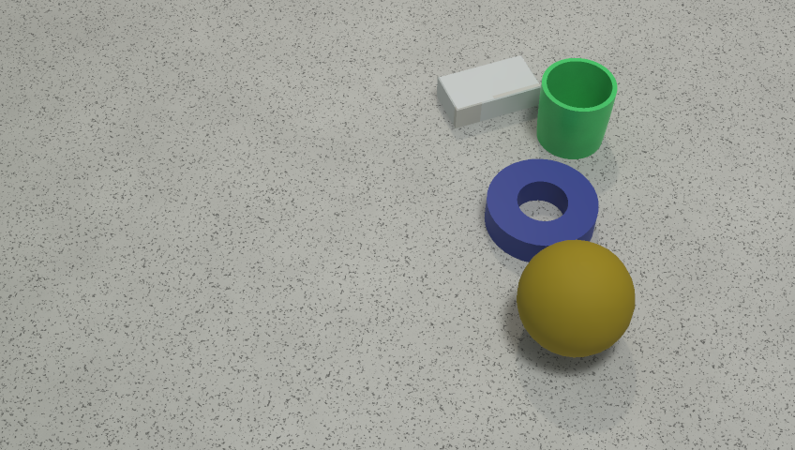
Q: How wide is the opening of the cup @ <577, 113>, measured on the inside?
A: 42 mm
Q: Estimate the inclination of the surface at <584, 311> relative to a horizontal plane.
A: 49°
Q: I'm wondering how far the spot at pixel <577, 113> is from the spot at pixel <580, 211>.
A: 64 mm
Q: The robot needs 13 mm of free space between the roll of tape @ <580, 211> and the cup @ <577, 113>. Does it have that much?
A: yep
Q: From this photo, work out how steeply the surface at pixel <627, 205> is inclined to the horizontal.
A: 0°
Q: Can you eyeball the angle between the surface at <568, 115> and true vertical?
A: 1°
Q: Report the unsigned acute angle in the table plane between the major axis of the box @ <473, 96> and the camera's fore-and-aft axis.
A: 68°
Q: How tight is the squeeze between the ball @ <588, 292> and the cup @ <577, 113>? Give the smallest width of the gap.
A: 100 mm
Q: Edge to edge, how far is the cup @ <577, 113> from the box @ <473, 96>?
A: 9 mm
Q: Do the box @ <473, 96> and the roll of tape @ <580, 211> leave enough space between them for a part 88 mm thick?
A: nope
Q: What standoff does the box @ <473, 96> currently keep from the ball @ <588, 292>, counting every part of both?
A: 139 mm
